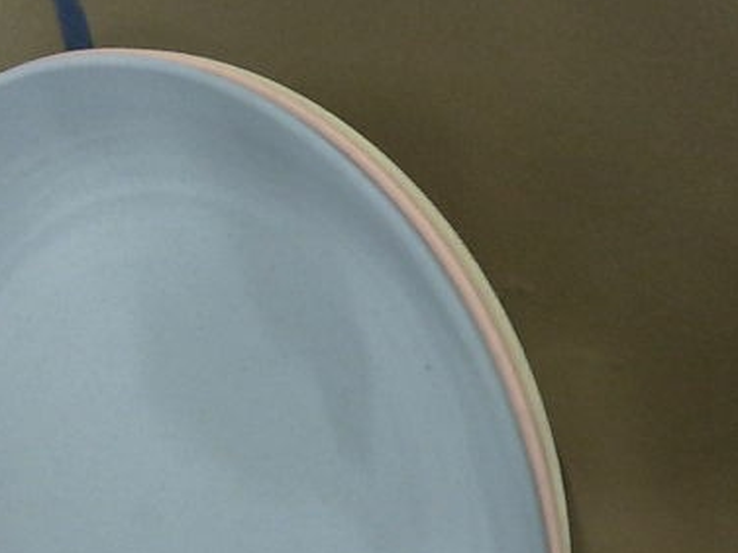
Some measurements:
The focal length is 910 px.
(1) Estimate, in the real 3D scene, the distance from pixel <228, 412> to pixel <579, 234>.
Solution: ~97 millimetres
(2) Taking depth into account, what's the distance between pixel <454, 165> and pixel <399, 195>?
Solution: ~35 millimetres
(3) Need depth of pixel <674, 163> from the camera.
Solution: ~195 millimetres
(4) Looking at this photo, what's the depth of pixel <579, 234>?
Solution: ~205 millimetres
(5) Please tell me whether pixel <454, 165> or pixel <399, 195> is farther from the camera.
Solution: pixel <454, 165>
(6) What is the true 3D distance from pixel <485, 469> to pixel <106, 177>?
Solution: ~122 millimetres
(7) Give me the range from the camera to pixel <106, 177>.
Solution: ~237 millimetres
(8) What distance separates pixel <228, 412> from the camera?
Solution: ~232 millimetres
